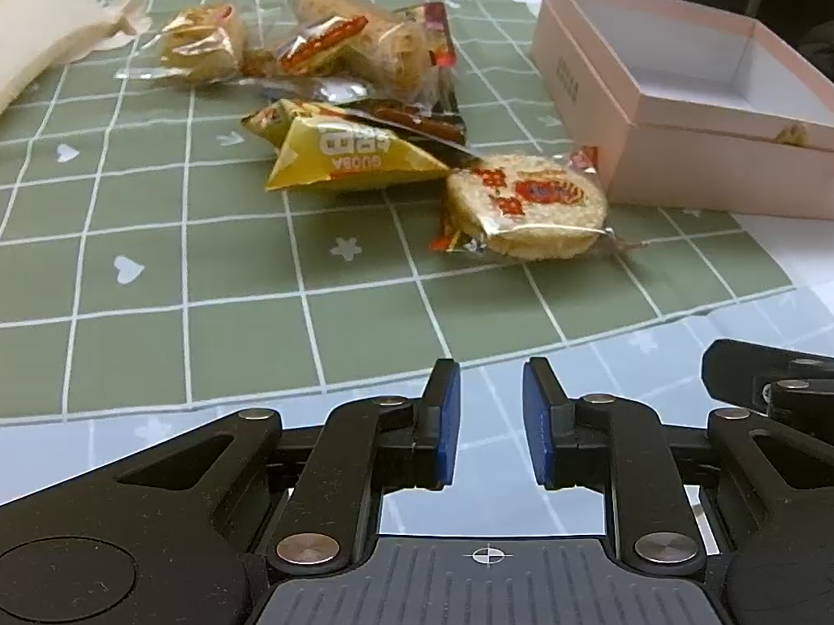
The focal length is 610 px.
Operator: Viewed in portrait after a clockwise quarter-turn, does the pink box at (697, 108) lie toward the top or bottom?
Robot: Bottom
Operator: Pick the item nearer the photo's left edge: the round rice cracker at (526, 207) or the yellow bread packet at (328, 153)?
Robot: The yellow bread packet
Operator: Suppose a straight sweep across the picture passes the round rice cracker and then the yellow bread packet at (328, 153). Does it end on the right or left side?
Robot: Left
